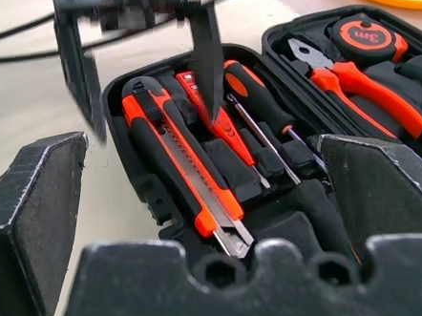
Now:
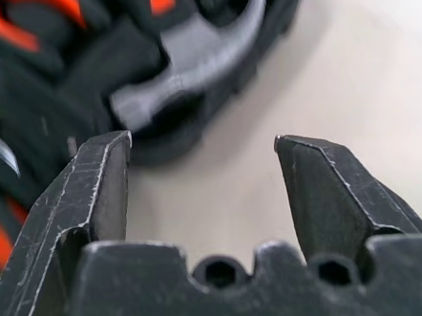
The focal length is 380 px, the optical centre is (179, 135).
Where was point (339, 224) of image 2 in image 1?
on the gripper
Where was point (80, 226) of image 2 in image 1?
on the gripper
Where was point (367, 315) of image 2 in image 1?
on the gripper
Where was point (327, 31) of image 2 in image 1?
out of view
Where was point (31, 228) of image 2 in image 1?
on the gripper
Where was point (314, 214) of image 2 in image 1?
on the gripper
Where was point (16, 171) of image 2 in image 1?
hidden
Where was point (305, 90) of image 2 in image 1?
out of view
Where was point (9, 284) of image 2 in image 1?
on the gripper
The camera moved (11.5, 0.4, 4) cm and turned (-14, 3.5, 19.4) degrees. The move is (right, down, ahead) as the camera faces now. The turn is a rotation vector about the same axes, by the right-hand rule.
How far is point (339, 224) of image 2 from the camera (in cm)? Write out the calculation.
Match in image 1: it moves with the camera, so can't triangulate
Depth ≈ 7.2 cm
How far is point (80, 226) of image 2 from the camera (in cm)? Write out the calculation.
Match in image 1: it moves with the camera, so can't triangulate
Depth ≈ 6.2 cm
